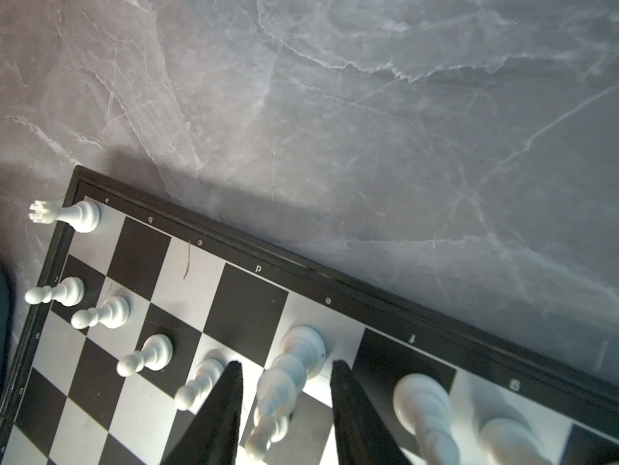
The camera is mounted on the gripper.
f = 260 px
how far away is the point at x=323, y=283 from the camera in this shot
Looks like 118 mm.
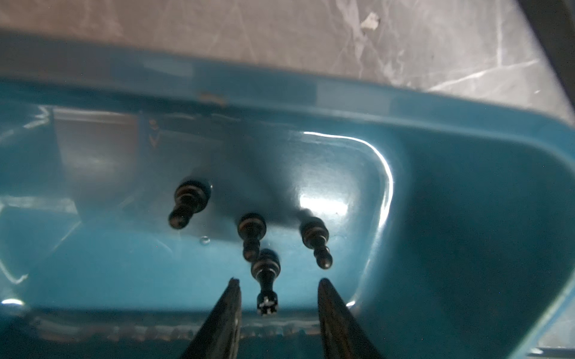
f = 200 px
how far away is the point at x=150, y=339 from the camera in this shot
Looks like 130 mm.
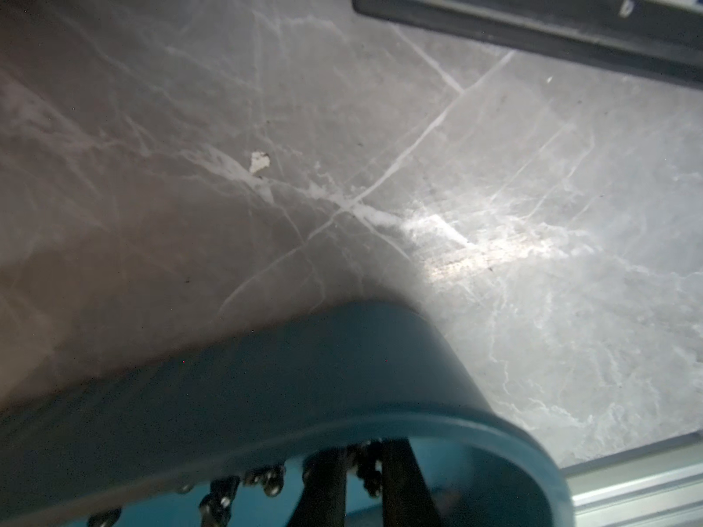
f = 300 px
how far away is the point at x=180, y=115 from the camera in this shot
Looks like 96 mm.
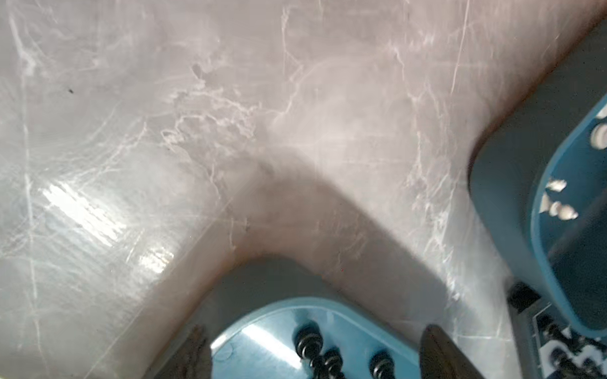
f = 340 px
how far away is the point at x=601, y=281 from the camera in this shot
Looks like 267 mm.
